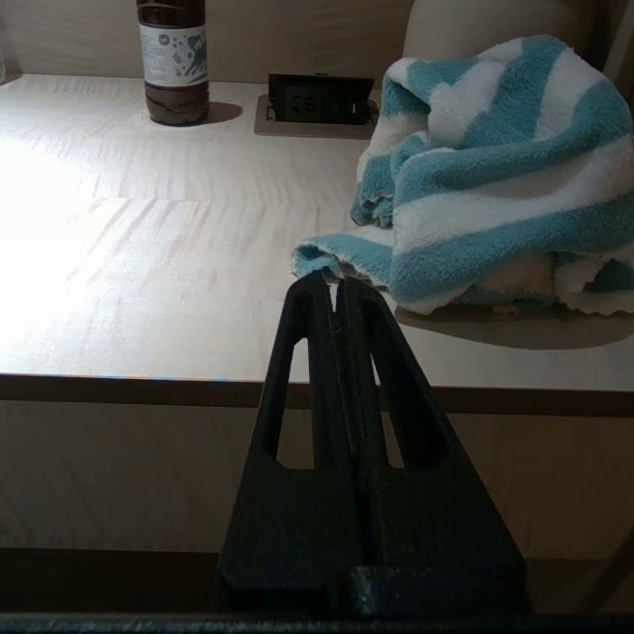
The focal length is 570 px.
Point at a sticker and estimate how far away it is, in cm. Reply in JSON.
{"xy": [174, 55], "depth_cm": 53.5}
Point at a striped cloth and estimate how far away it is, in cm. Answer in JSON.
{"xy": [499, 217], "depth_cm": 30.1}
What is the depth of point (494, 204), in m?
0.304
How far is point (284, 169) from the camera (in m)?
0.504
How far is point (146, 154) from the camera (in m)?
0.516
